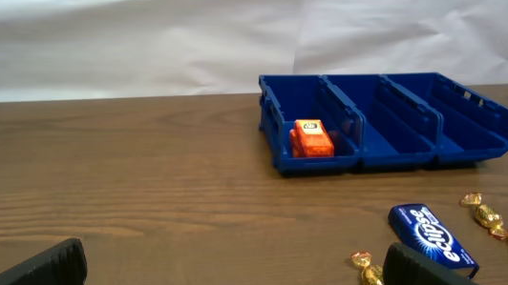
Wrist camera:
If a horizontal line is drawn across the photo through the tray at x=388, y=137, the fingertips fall below it.
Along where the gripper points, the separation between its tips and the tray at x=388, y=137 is 37 cm.
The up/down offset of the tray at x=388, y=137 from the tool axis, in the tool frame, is 12 cm down.
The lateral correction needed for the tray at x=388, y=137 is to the right.
